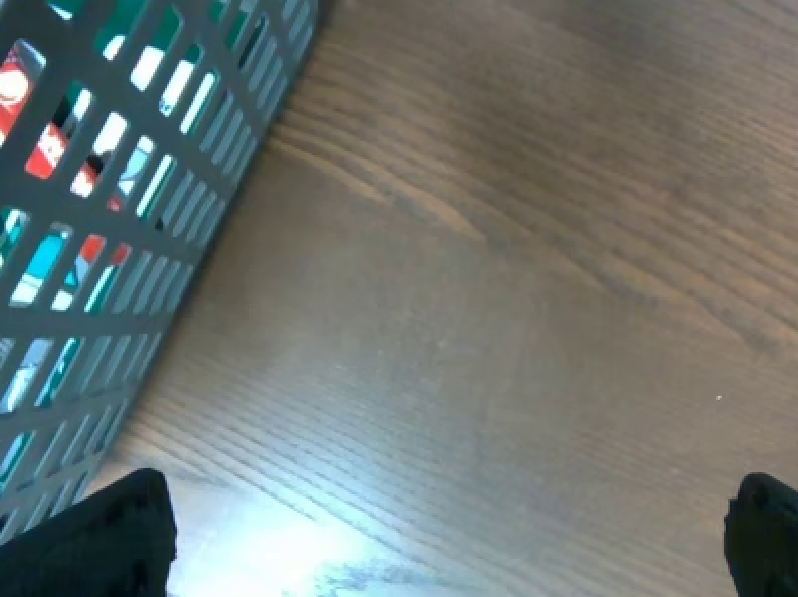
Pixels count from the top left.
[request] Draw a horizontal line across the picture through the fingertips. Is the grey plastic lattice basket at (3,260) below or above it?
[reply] The grey plastic lattice basket at (3,260) appears above the fingertips in the picture.
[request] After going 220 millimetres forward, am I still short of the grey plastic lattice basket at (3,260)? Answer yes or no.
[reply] no
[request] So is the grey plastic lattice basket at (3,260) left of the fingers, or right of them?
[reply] The answer is left.
